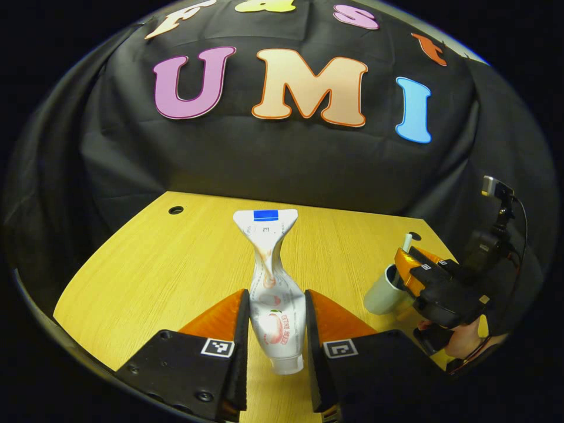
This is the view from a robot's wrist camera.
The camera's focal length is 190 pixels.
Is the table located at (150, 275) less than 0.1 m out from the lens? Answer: No.
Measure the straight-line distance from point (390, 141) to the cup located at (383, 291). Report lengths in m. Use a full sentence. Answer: The cup located at (383, 291) lies at a distance from point (390, 141) of about 0.54 m.
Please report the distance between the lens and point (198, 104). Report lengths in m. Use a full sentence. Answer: From the lens, point (198, 104) is about 0.45 m away.
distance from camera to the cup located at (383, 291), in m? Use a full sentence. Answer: In this image, the depth of the cup located at (383, 291) is roughly 0.24 m.
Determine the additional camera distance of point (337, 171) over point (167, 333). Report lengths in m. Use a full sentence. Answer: Point (337, 171) is more remote from the camera than point (167, 333) by 0.54 m.
